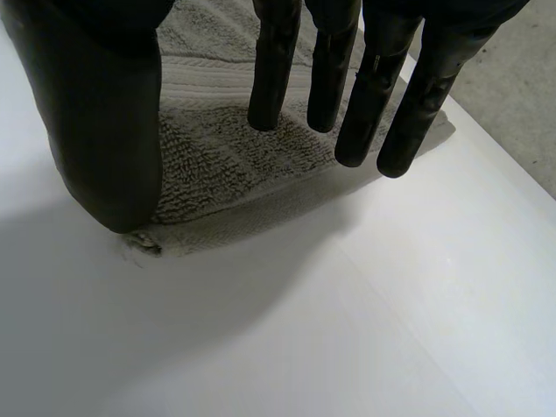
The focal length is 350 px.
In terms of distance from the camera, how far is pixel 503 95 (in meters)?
0.551

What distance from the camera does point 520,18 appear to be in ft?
1.679

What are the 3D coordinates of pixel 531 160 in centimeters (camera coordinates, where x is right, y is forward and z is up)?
(41.0, 55.7, 7.7)

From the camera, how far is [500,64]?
1.778ft

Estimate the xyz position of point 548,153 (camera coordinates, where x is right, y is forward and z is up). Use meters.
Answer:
(0.425, 0.541, 0.086)

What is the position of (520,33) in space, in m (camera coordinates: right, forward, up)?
(0.365, 0.517, 0.263)

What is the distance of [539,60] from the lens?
20.21 inches

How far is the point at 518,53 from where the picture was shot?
0.525 m

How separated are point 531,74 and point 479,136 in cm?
12.3

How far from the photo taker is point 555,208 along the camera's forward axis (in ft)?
1.637

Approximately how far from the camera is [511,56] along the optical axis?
531 mm

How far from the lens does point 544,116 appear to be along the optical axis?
530mm

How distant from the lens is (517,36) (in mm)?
520

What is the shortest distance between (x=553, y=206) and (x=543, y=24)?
26.5 cm
